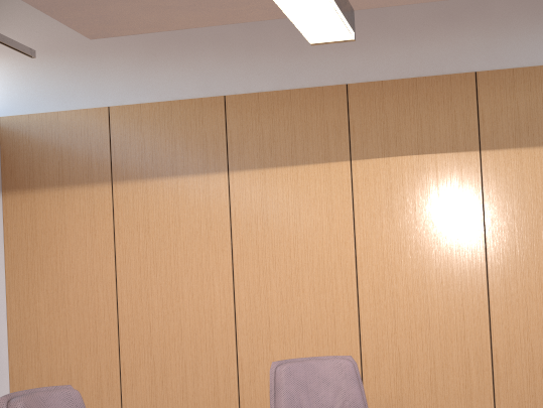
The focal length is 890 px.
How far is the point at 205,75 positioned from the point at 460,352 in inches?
129

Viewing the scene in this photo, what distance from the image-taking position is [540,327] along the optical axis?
706 centimetres

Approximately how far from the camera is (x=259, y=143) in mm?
7802

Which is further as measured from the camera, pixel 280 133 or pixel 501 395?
pixel 280 133

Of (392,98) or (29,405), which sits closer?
(29,405)

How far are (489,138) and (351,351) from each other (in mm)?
2109

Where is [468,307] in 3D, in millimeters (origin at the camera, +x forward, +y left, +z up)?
(7220, -1623, -851)

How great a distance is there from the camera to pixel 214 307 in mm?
7791

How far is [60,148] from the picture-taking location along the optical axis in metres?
8.29

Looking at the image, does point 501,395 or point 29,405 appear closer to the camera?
point 29,405

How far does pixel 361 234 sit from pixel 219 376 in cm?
175

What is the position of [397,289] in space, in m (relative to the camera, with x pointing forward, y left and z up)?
(7.39, -1.05, -0.71)

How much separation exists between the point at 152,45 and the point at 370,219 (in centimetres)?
251

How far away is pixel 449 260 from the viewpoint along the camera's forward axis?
7.29 meters

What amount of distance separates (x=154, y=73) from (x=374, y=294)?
2.78 m

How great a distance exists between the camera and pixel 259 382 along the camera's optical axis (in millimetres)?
7628

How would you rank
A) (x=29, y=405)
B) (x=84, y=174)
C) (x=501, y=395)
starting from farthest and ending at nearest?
(x=84, y=174) > (x=501, y=395) > (x=29, y=405)

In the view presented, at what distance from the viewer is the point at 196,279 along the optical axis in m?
7.85

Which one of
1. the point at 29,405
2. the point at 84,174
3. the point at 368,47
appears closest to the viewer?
the point at 29,405

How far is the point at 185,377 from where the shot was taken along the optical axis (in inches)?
307

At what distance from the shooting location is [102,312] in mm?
8061

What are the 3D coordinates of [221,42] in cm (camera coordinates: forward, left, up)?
(797, 43, 140)

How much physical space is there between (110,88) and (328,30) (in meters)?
4.73
